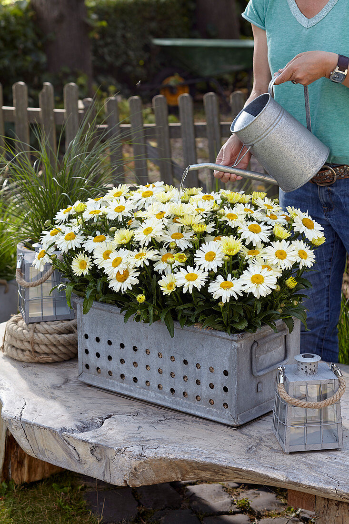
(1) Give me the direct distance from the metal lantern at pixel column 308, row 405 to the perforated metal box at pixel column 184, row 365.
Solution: 32 centimeters.
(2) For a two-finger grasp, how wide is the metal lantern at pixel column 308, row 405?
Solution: 14 centimeters.
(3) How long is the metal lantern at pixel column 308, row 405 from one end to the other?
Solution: 21 centimeters.
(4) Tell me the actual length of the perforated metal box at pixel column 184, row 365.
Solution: 46 centimeters.
